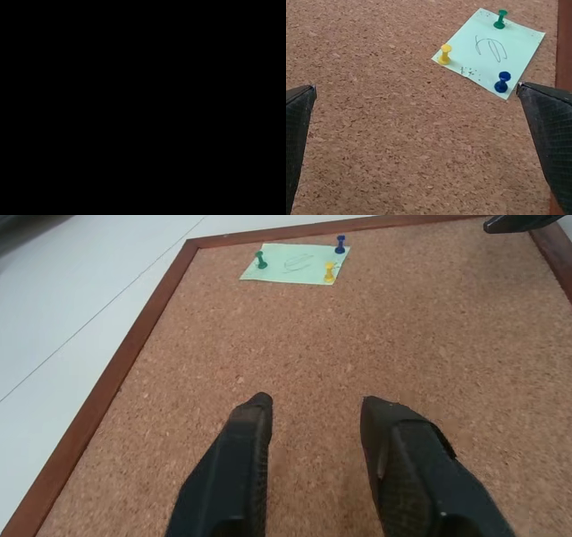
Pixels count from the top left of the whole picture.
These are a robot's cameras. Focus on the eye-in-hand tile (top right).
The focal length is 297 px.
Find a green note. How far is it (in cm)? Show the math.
Location: (489, 52)
Edge pixels: (457, 29), (526, 67)
Apparent size = sqrt((526 - 457)**2 + (67 - 29)**2) = 79 px
Real size ~ 5.0 cm
Depth = focal length * real size / apparent size = 297 * 5.0 / 79 = 18.8 cm
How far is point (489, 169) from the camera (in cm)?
13.5
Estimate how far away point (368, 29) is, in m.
0.199
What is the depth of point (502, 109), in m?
0.160
